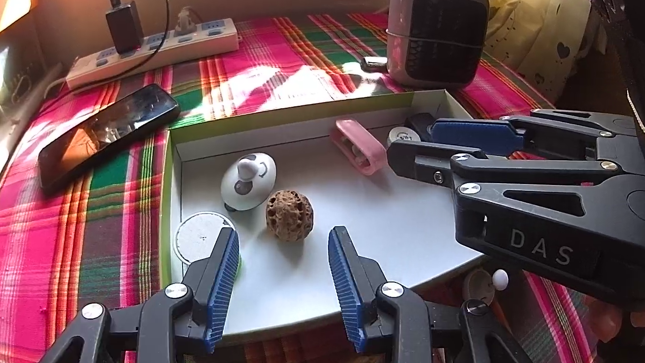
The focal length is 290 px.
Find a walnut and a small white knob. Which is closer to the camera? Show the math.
Walnut: pixel (288, 210), depth ≈ 16.0 cm
Small white knob: pixel (247, 167), depth ≈ 18.2 cm
Depths: 16.0 < 18.2
Closer: walnut
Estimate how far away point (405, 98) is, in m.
0.228
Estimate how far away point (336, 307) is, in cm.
14.5
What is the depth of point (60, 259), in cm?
16.2
